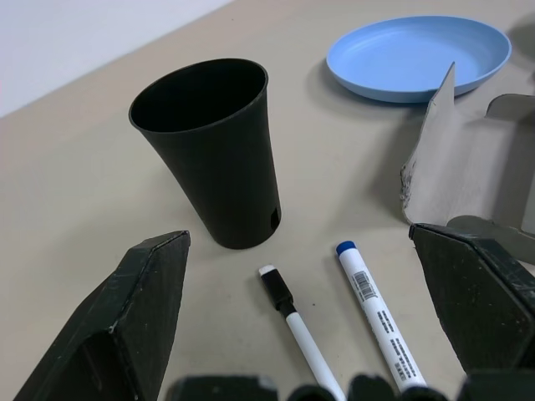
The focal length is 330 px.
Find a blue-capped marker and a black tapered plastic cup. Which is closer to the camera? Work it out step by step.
Blue-capped marker: at (402, 363), depth ≈ 17.1 cm
Black tapered plastic cup: at (188, 102), depth ≈ 21.9 cm
Depths: 17.1 < 21.9
Closer: blue-capped marker
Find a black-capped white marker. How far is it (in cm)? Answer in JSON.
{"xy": [281, 296], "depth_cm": 20.7}
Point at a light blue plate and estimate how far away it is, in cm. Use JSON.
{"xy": [393, 60], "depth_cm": 37.9}
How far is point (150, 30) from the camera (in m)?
0.613
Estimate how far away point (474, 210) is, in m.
0.229
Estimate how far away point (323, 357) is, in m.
0.189
